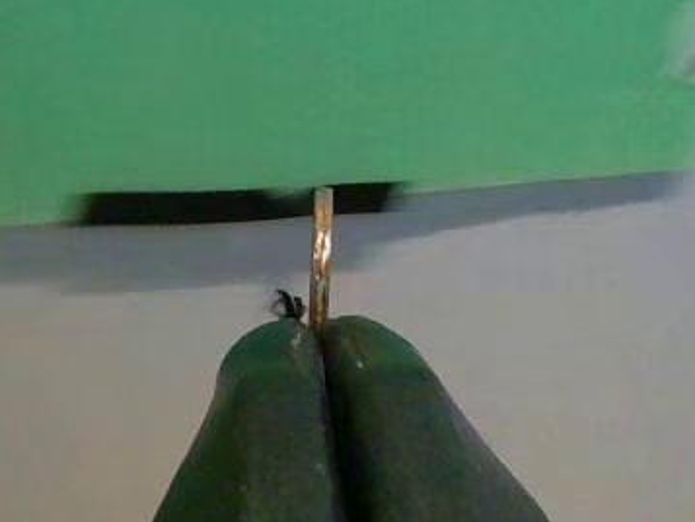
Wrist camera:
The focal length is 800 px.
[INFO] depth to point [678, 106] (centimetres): 45.0
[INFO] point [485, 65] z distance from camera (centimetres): 39.1
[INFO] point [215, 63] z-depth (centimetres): 34.2
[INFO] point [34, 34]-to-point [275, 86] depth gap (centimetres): 4.8
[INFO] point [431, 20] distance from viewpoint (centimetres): 36.8
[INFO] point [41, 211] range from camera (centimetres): 35.1
